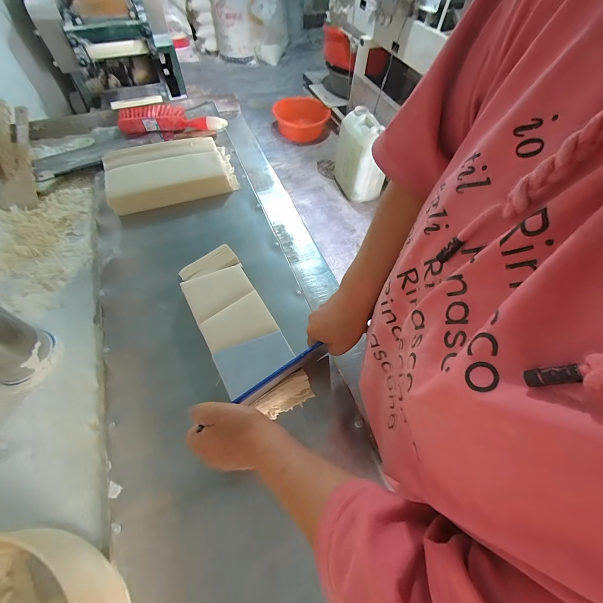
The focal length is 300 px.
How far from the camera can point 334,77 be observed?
6.560 ft

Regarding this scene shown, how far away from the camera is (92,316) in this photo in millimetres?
540

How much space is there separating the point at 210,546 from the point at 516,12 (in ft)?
1.835

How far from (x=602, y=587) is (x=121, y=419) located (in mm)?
488

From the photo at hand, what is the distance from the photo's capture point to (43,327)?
0.524 metres

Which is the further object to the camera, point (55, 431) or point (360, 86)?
point (360, 86)

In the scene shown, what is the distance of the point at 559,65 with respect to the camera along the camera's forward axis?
5.87 inches

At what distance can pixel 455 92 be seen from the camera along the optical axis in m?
0.257

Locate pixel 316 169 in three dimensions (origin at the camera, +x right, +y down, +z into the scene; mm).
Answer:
(98, -843, 1921)

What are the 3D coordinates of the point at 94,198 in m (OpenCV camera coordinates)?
(-0.474, -0.236, 0.690)

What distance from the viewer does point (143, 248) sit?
58.7 centimetres

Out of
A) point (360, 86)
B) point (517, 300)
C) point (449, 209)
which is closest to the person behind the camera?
point (517, 300)

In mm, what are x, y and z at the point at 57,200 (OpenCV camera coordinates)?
(-555, -229, 683)

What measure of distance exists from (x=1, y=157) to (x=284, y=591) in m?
0.961

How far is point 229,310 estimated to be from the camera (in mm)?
486

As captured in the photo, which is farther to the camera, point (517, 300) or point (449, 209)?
point (449, 209)

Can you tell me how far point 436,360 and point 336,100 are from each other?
2.337 meters

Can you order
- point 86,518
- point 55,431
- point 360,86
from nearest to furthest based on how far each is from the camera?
point 86,518, point 55,431, point 360,86

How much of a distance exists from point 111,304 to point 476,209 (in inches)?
22.30

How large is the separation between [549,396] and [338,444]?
1.130 feet

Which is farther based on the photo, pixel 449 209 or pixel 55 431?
pixel 55 431

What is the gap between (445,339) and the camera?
195 mm

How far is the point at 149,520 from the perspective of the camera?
36.9cm
